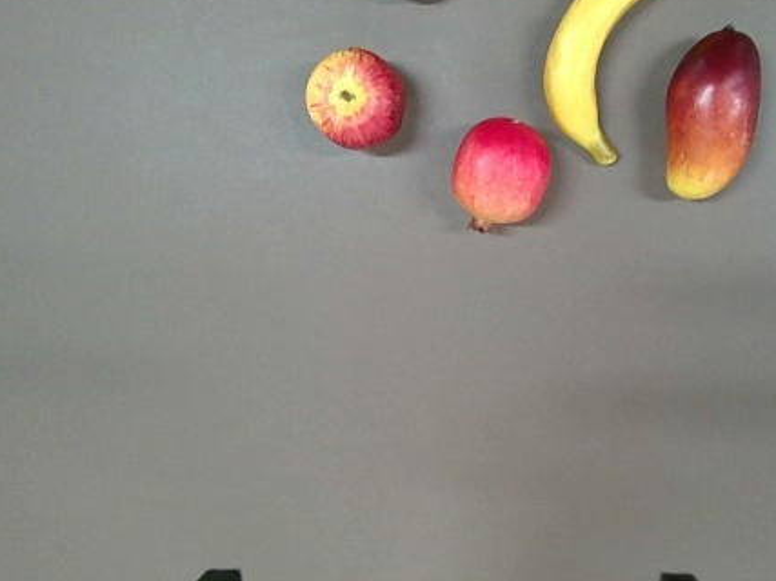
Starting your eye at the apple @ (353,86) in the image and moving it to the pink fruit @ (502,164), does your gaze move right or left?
Right.

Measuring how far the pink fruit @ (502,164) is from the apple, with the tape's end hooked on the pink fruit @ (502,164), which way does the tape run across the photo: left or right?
Left.

